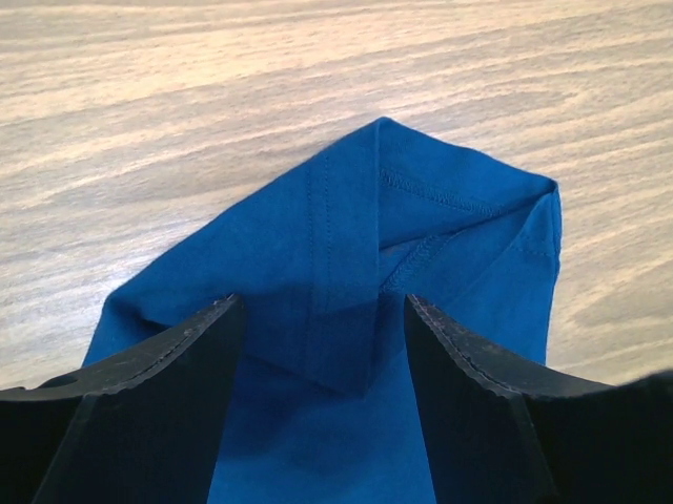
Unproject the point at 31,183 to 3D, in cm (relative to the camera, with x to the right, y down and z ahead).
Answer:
(-10.7, -2.6, 14.1)

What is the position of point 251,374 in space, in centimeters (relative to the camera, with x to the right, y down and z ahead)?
(-3.3, 4.4, 15.5)

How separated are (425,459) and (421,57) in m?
0.162

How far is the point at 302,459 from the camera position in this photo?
0.158m

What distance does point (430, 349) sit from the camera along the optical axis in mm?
112

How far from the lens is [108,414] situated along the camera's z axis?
6.5 centimetres

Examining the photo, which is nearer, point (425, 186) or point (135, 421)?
point (135, 421)

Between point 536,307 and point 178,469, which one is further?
point 536,307

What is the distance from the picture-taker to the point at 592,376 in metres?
0.182

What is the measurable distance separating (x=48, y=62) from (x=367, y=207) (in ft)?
0.399

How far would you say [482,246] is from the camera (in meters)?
0.165

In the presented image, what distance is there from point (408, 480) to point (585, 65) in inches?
7.45

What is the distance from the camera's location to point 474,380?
7.6cm

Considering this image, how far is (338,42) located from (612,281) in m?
0.156

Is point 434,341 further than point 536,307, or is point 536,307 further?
point 536,307

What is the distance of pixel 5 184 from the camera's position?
5.51 inches

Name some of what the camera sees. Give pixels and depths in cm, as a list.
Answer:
- folded sleeve (347,252): 15.4 cm

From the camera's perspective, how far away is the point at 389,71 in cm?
16.0
